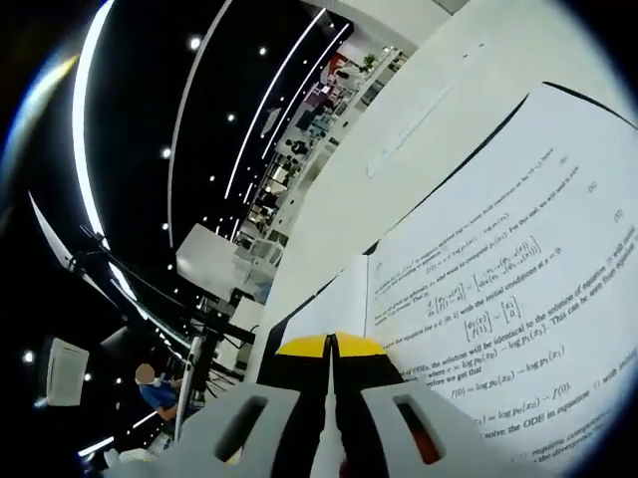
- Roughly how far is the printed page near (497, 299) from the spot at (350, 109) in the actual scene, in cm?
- 228 cm
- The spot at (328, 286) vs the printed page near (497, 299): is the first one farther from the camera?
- yes
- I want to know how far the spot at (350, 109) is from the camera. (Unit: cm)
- 184 cm
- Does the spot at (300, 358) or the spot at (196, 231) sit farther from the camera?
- the spot at (196, 231)
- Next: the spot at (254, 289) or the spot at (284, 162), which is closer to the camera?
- the spot at (254, 289)
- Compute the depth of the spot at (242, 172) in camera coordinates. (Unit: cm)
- 506 cm
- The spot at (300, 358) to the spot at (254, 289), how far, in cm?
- 422 cm
